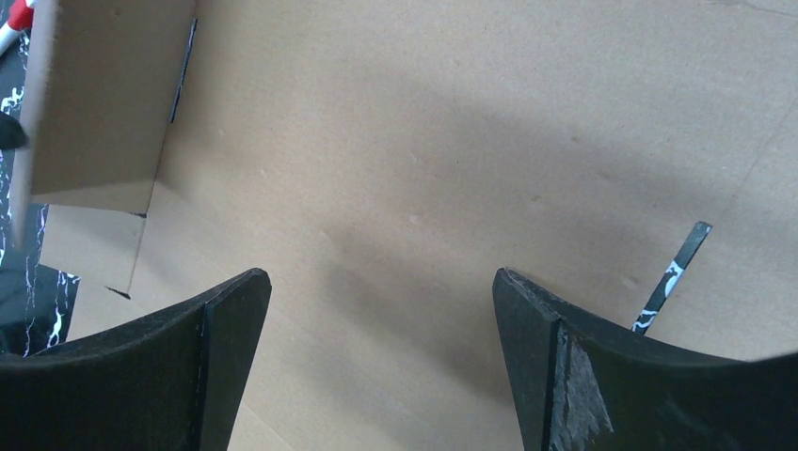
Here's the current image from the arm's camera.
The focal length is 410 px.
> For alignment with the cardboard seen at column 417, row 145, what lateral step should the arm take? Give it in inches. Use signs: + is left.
-0.6
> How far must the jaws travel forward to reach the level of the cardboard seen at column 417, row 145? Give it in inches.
2.0
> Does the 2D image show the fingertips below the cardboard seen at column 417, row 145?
yes
